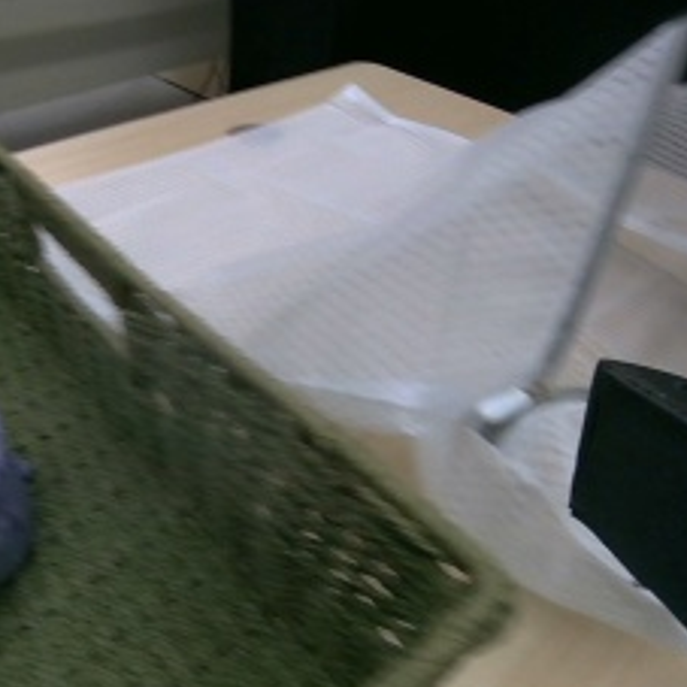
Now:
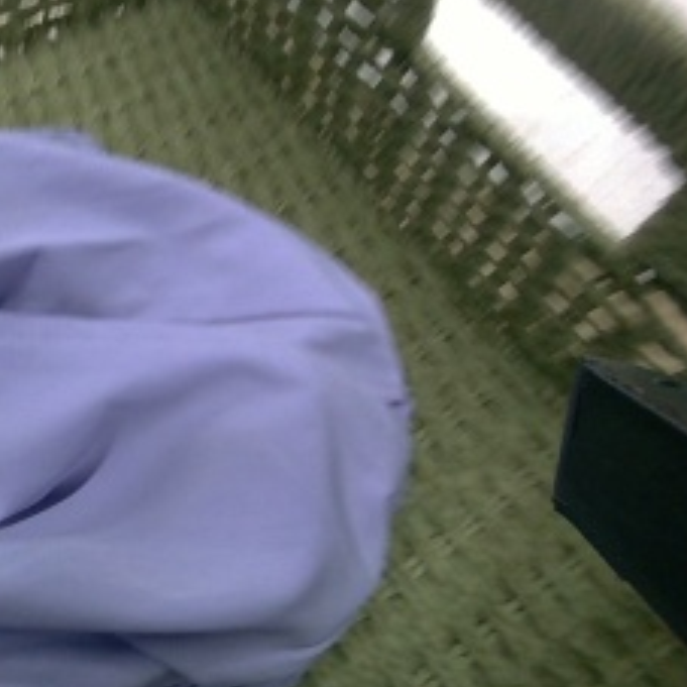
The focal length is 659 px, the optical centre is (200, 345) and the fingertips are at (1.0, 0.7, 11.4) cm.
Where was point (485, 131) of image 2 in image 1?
[72, 307]
